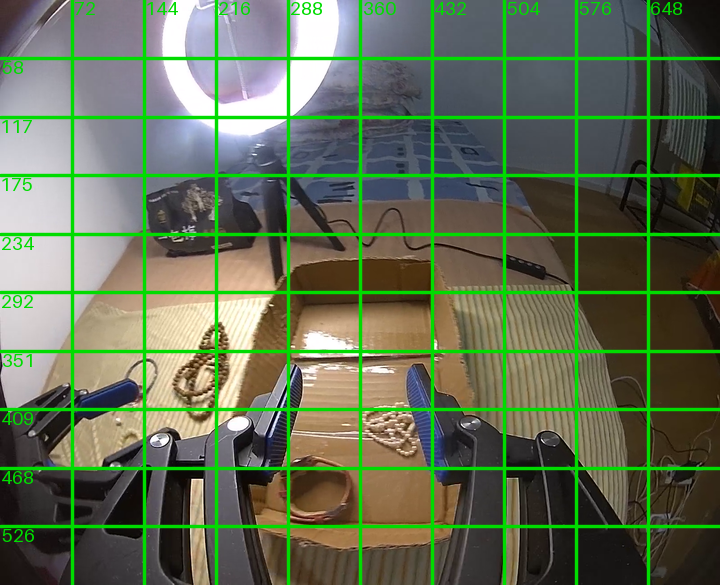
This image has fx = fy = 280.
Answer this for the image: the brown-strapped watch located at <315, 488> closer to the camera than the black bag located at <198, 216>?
Yes.
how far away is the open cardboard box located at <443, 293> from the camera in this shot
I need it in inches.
Roughly 10.1 inches.
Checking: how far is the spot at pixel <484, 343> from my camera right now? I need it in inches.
Roughly 10.7 inches.
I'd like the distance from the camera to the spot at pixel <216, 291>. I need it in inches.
Roughly 15.7 inches.
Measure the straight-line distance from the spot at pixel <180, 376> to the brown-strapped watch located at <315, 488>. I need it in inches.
Roughly 8.5 inches.
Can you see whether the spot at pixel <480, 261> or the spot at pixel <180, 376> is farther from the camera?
The spot at pixel <480, 261>.
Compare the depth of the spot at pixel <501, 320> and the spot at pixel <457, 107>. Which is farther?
The spot at pixel <457, 107>.
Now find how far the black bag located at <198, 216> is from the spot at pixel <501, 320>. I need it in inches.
Roughly 20.0 inches.
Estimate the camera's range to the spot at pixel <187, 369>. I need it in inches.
Roughly 11.8 inches.
